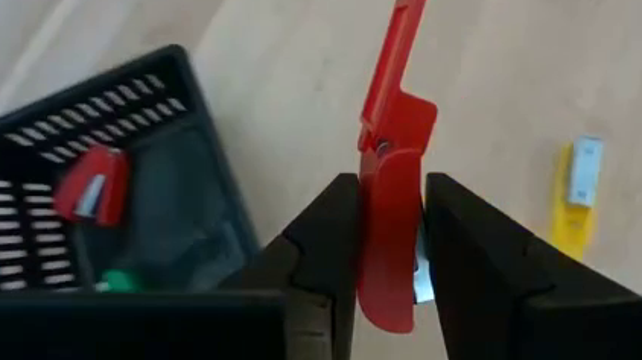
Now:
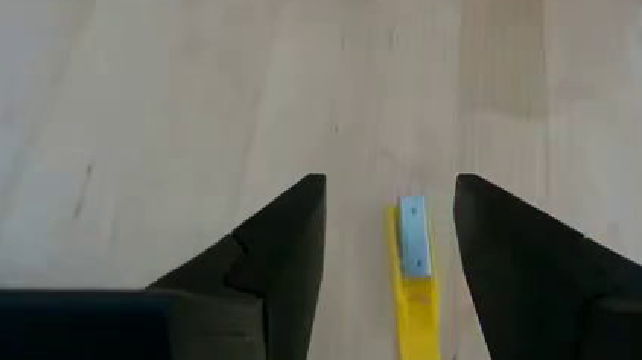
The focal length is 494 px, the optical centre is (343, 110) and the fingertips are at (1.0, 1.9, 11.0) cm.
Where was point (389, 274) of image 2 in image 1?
[550, 199]
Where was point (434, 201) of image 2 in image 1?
[609, 147]
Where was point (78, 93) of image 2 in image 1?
[328, 3]
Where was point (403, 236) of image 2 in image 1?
[573, 170]
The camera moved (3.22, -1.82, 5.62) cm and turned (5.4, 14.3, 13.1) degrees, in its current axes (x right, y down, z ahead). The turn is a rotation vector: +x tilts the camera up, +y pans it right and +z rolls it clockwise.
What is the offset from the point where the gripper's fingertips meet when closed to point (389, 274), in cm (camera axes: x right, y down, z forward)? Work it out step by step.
Match in image 1: (550, 199)
Lens distortion: small
Corrected for the turn = (550, 199) rotated by (-5.4, -14.3, -13.1) degrees = (438, 206)
Disparity in y = 206 − 274 = -68 px
Pixels from centre = 206 − 110 = 96 px
Depth = (focal length × move down − pixels from centre × move ahead) / disparity = (494 × (-1.82) − 96 × 5.62) / (-68) = (-899.08 − 539.52) / (-68) = -1438.6 / (-68) = 21.2 cm
Right of the camera = (x − centre x) × depth / focal length = (389 − 343) × 21.2 / 494 = 2.0 cm
Down from the camera = (y − centre y) × depth / focal length = (274 − 110) × 21.2 / 494 = 7.0 cm
Offset = (right, down, depth) − fingertips = (2.0, 7.0, 21.2) − (1.0, 1.9, 11.0) = (1.0, 5.1, 10.2) cm
Would the fingertips close on that exact spot? no
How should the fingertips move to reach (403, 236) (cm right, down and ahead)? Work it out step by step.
Match in image 1: (573, 170)
Lens distortion: small
Corrected for the turn = (573, 170) rotated by (-5.4, -14.3, -13.1) degrees = (450, 174)
Disparity in y = 174 − 236 = -62 px
Pixels from centre = 174 − 110 = 64 px
Depth = (focal length × move down − pixels from centre × move ahead) / disparity = (494 × (-1.82) − 64 × 5.62) / (-62) = (-899.08 − 359.68) / (-62) = -1258.76 / (-62) = 20.3 cm
Right of the camera = (x − centre x) × depth / focal length = (403 − 343) × 20.3 / 494 = 2.5 cm
Down from the camera = (y − centre y) × depth / focal length = (236 − 110) × 20.3 / 494 = 5.2 cm
Offset = (right, down, depth) − fingertips = (2.5, 5.2, 20.3) − (1.0, 1.9, 11.0) = (1.5, 3.3, 9.3) cm
Would the fingertips close on that exact spot? no
